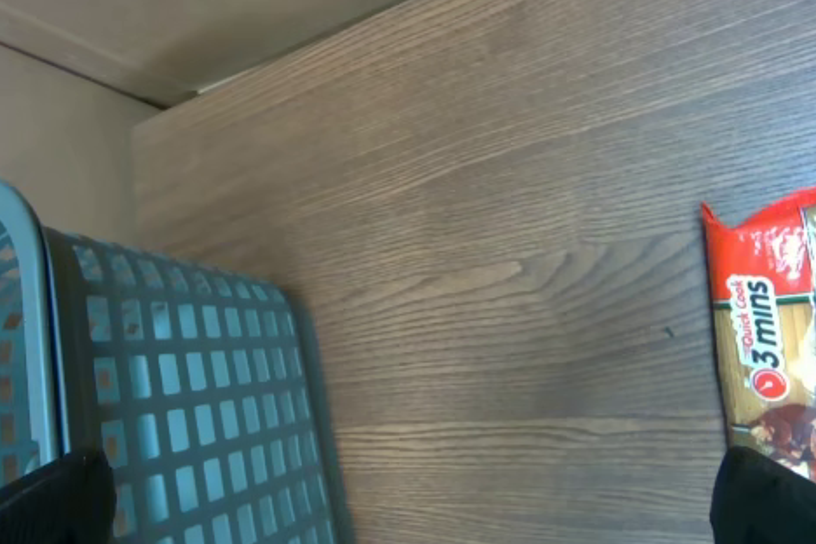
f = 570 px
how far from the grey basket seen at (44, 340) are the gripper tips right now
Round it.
26 centimetres
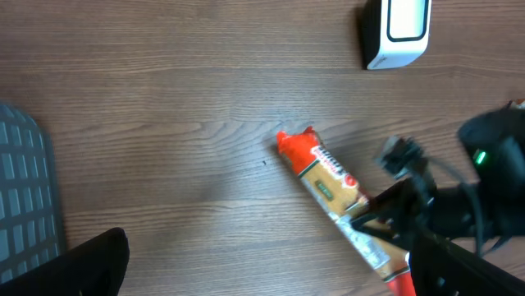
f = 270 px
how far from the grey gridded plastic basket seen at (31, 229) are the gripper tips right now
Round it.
32 centimetres
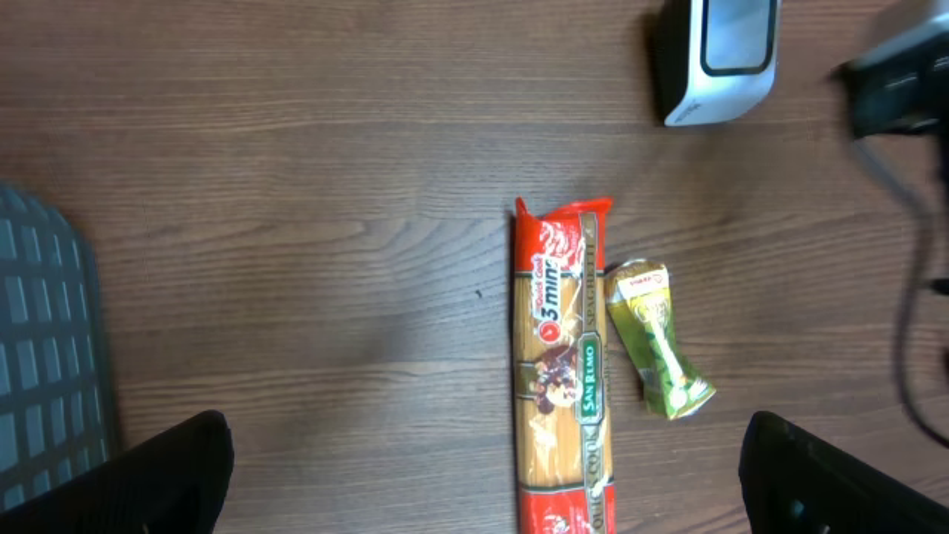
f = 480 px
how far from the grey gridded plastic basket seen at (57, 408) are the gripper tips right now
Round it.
32 centimetres
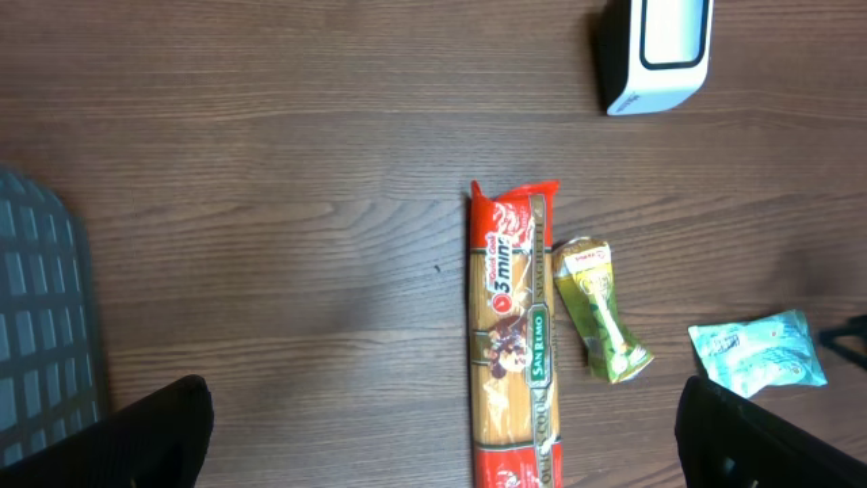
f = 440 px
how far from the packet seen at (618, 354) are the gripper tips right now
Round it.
35 centimetres
